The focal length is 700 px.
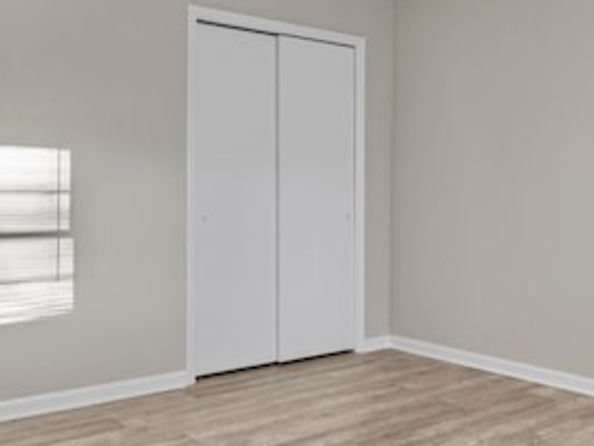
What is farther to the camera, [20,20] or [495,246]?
[495,246]

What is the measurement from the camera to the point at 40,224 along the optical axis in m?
3.43

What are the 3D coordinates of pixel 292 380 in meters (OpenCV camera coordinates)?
(-0.03, 0.90, 4.07)

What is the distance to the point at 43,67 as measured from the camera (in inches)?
134

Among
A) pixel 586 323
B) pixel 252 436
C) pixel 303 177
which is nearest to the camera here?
pixel 252 436

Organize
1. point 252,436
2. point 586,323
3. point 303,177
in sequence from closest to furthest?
point 252,436, point 586,323, point 303,177

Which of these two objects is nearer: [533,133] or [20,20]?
[20,20]

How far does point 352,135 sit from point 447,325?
1.39m

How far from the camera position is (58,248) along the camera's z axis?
3494 mm

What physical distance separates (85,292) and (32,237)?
1.29ft

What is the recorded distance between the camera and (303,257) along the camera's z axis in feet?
14.9

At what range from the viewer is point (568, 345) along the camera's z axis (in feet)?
12.7

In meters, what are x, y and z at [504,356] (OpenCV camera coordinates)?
(1.22, 0.78, 4.19)

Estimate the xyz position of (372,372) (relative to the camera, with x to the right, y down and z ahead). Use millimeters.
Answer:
(448, 886, 4261)

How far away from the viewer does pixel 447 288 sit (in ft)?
14.9

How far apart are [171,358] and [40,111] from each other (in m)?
1.50

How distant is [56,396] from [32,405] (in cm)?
12

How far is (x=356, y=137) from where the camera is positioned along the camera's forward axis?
4.75 meters

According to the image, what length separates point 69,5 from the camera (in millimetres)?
3464

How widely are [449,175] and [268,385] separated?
1741 mm

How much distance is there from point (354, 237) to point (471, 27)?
5.11ft

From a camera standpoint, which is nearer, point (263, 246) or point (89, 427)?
point (89, 427)

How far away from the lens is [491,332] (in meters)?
4.27
